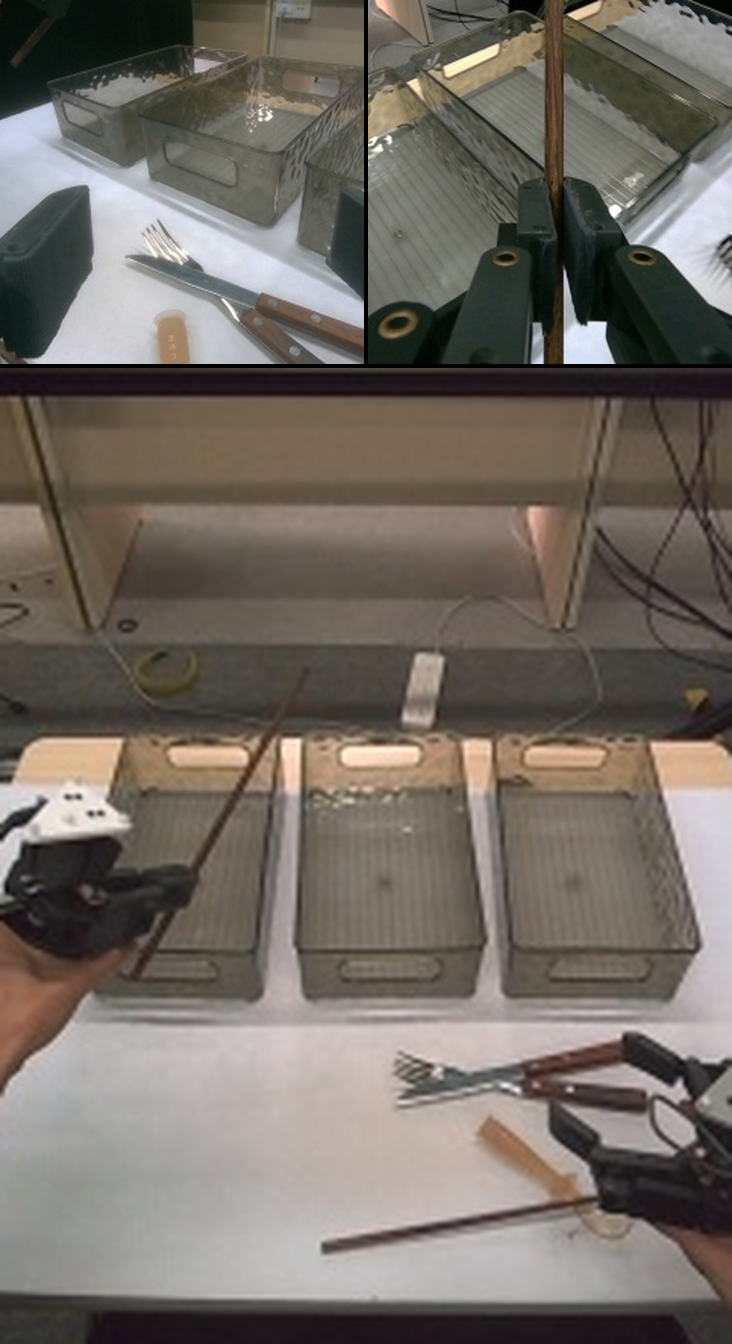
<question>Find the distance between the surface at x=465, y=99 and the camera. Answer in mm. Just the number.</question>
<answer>400</answer>
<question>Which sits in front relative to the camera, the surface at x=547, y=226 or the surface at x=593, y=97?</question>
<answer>surface at x=547, y=226</answer>
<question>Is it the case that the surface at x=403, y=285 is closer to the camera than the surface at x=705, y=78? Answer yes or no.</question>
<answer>yes</answer>
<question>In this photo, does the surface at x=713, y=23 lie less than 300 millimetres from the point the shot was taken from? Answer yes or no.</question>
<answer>no</answer>
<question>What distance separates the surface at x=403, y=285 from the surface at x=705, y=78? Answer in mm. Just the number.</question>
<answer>442</answer>
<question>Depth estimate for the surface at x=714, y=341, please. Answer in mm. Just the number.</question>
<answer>49</answer>
